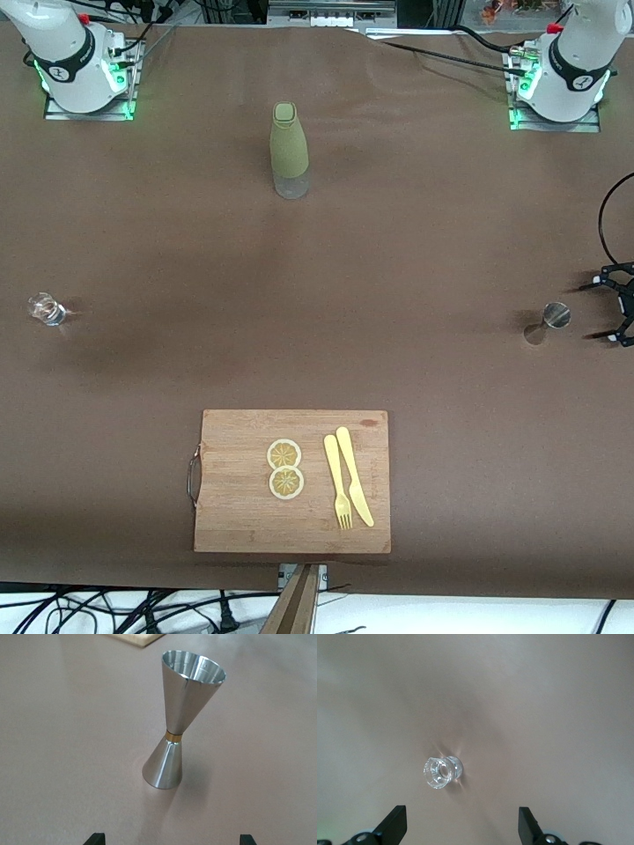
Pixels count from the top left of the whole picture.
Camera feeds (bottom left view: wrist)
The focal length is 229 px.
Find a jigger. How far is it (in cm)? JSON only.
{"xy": [180, 726], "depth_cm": 17.8}
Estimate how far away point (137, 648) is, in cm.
44.3
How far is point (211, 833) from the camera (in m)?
0.195
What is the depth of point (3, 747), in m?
0.200
